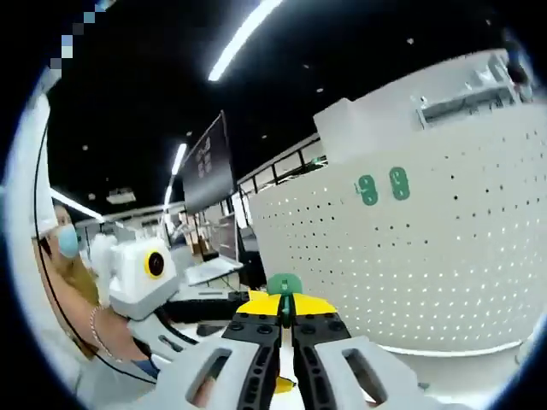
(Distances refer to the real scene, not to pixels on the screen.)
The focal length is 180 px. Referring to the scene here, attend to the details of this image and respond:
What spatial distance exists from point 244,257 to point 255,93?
2.406 m

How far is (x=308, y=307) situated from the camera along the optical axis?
0.087m

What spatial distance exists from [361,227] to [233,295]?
210 millimetres

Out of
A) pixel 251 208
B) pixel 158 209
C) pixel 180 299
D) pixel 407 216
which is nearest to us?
pixel 180 299

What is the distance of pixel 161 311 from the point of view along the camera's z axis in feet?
0.387

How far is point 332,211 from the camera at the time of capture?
1.002 ft

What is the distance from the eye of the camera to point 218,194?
710 mm

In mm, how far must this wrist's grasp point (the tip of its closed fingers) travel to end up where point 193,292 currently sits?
122

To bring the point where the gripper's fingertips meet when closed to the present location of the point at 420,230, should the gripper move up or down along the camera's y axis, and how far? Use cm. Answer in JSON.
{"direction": "up", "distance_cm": 2.8}

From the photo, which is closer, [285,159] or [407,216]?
[407,216]

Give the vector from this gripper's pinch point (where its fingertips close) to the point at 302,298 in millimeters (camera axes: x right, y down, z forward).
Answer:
(0, -2, -27)

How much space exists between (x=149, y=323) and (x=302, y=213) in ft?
1.034

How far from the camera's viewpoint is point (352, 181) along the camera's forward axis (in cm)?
26.6

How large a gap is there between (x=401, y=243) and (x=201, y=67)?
7.803 feet

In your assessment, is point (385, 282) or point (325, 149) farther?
point (325, 149)

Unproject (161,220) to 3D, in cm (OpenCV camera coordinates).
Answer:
(-375.4, 31.7, 466.5)

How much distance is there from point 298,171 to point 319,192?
396.2 centimetres

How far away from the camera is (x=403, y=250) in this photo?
0.715ft

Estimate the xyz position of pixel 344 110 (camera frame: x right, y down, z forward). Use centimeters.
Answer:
(97.0, -159.0, 244.9)

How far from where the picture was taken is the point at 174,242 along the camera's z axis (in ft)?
13.968

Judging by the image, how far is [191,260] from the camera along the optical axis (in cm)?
390.7

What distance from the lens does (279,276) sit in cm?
12.7

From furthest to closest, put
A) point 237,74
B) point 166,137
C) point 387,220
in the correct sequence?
point 166,137 > point 237,74 > point 387,220

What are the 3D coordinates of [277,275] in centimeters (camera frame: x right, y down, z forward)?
(-0.5, 4.8, 12.8)

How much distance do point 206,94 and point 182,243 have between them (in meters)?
3.868

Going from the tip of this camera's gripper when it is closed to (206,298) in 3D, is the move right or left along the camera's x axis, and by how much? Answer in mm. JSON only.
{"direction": "left", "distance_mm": 91}

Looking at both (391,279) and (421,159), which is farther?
(391,279)
